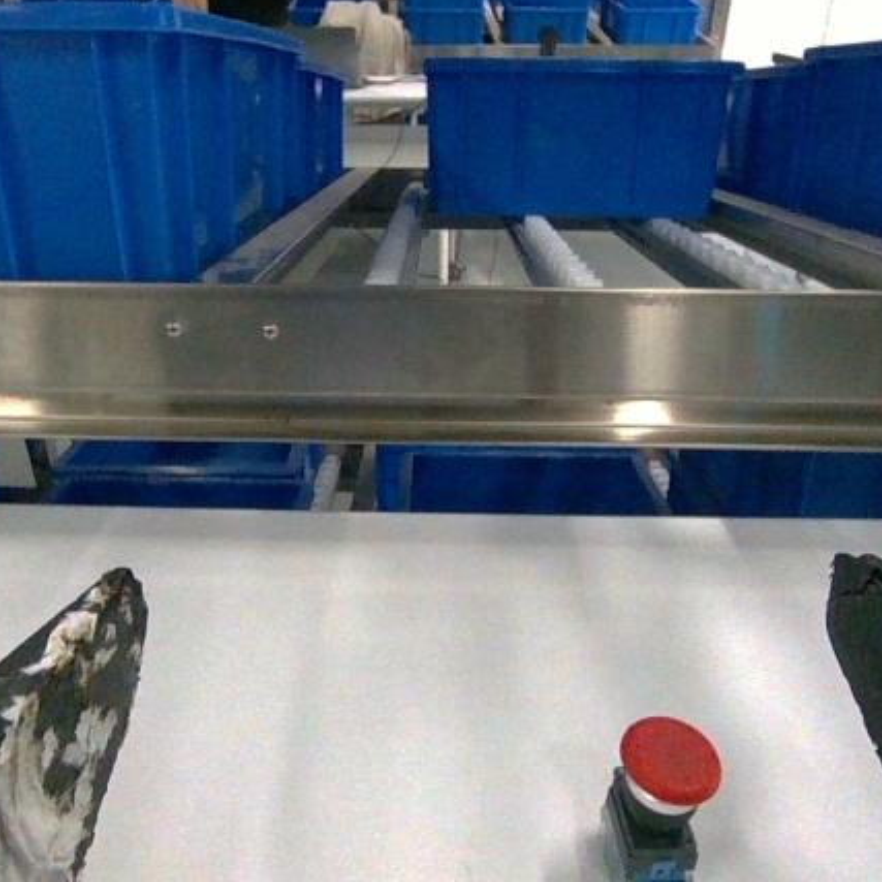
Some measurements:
Along the approach vector, what's the offset from the TCP to the red button at x=664, y=796? A rough figure will do.
Answer: Along the tool axis, the red button at x=664, y=796 sits beyond the tool tip by 12 centimetres.
The red button at x=664, y=796: left or right of the hand?
Answer: Relative to the end effector, the red button at x=664, y=796 falls on the right.
If I want the jaws centered on the red button at x=664, y=796 vertically in the wrist view, how far up or down do I go? A rough figure will do.
Answer: The up/down move of the end effector in its own frame that lines it up with the red button at x=664, y=796 is 21 centimetres down.
